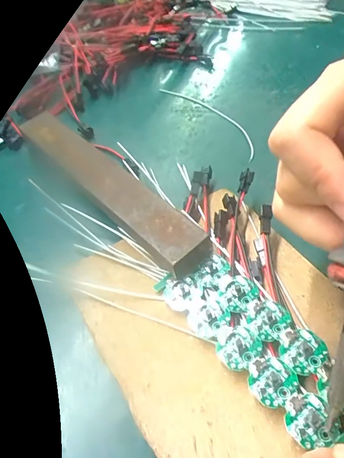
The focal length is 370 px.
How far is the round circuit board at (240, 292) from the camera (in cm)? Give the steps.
Endpoints: (217, 292), (259, 292)
Actual size ≈ 2.3 cm
Apparent size = 259 − 217 = 42 px
Depth = focal length × actual size ÷ apparent size = 370 × 2.3 ÷ 42 = 20.3 cm
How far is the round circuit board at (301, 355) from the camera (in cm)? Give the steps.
Endpoints: (278, 352), (328, 352)
Actual size ≈ 2.5 cm
Apparent size = 328 − 278 = 50 px
Depth = focal length × actual size ÷ apparent size = 370 × 2.5 ÷ 50 = 18.5 cm
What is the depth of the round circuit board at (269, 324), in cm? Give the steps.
Endpoints: (250, 306), (278, 340)
Actual size ≈ 2.3 cm
Apparent size = √((278 − 250)² + (340 − 306)²) = 44 px
Depth = focal length × actual size ÷ apparent size = 370 × 2.3 ÷ 44 = 19.3 cm
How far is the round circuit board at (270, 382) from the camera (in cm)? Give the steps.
Endpoints: (250, 363), (288, 399)
Actual size ≈ 2.5 cm
Apparent size = √((288 − 250)² + (399 − 363)²) = 52 px
Depth = focal length × actual size ÷ apparent size = 370 × 2.5 ÷ 52 = 17.8 cm
